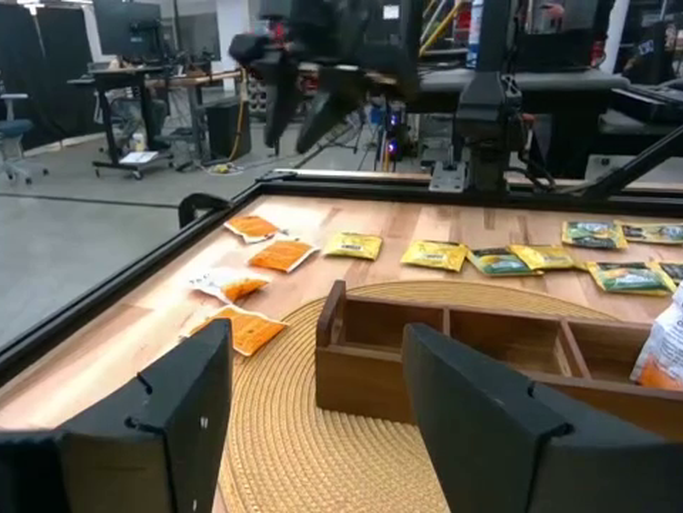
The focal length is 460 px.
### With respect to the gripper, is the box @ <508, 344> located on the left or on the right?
right

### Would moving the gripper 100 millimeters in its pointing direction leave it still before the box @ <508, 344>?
Yes

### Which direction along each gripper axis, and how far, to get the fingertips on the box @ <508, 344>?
Right 153 millimeters / down 114 millimeters / forward 194 millimeters

